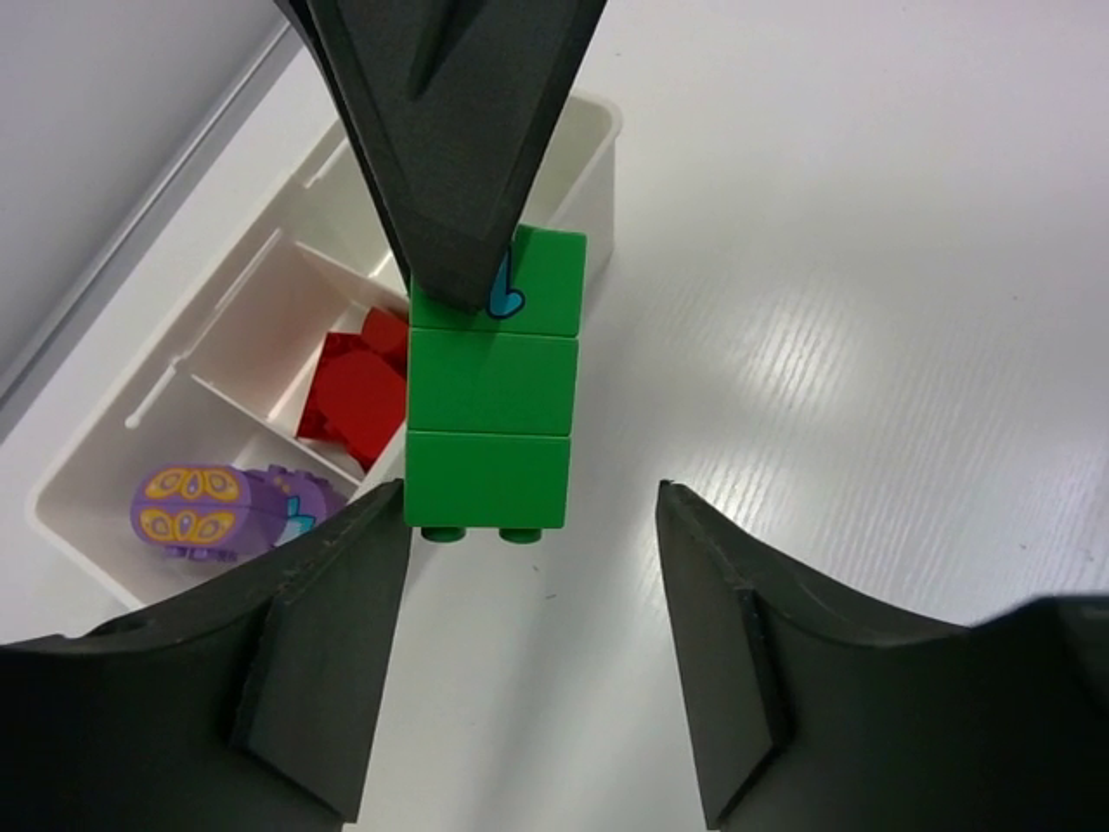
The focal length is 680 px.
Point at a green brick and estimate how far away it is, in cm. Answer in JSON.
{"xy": [468, 481], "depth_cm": 12.9}
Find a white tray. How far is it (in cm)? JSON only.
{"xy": [214, 390], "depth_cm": 33.0}
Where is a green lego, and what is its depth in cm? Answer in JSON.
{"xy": [541, 304], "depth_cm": 12.6}
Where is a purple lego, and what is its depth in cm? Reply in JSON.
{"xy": [205, 512], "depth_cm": 30.8}
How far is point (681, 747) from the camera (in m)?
0.304
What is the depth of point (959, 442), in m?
0.329
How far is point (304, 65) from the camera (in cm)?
49.8
